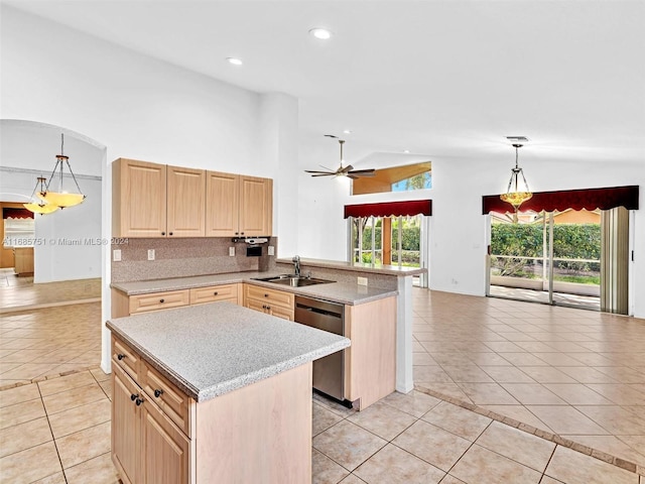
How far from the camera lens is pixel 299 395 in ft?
4.96

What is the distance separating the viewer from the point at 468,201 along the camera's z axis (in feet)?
25.5

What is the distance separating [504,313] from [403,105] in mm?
4198

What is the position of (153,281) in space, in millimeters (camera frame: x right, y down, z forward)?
(-1768, 417, 3629)

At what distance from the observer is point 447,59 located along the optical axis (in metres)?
2.79

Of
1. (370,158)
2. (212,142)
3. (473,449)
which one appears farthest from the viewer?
(370,158)

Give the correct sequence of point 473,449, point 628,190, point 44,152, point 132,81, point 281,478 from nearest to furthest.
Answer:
1. point 281,478
2. point 473,449
3. point 132,81
4. point 628,190
5. point 44,152

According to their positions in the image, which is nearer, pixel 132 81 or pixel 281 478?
pixel 281 478

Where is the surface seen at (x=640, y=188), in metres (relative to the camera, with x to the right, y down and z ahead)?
(5.24, -0.89, 5.71)

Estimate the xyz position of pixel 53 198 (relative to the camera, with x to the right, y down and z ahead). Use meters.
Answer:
(-4.55, -0.74, 5.87)

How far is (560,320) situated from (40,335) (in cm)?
780

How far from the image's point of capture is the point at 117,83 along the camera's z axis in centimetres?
356

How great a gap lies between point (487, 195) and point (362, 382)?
6051mm

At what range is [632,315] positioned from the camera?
19.3 ft

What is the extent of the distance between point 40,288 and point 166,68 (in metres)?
6.54

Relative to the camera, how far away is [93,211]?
27.3ft

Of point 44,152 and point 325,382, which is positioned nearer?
point 325,382

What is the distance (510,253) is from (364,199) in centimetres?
395

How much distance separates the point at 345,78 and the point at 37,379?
13.8 ft

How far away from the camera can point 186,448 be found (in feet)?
3.99

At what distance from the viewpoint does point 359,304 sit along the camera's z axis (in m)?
2.74

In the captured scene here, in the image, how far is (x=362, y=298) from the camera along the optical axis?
2760 millimetres

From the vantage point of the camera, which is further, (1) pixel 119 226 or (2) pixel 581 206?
(2) pixel 581 206
